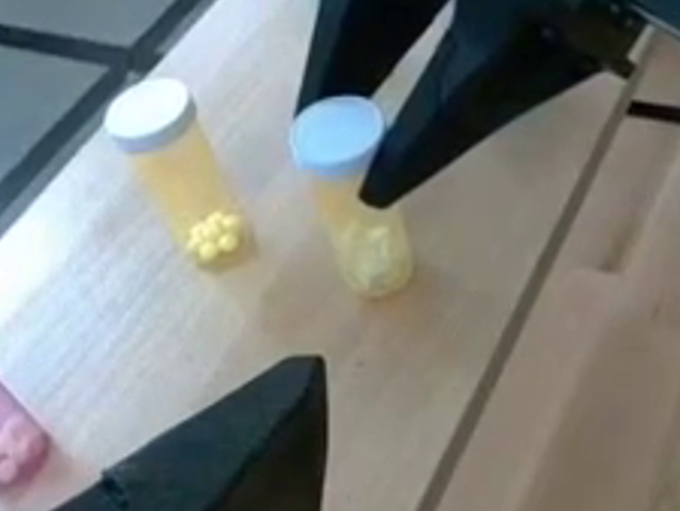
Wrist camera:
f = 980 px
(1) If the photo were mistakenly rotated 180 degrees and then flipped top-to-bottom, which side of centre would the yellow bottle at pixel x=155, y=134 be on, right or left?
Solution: Right.
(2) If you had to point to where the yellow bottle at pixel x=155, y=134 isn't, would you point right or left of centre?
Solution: Right.
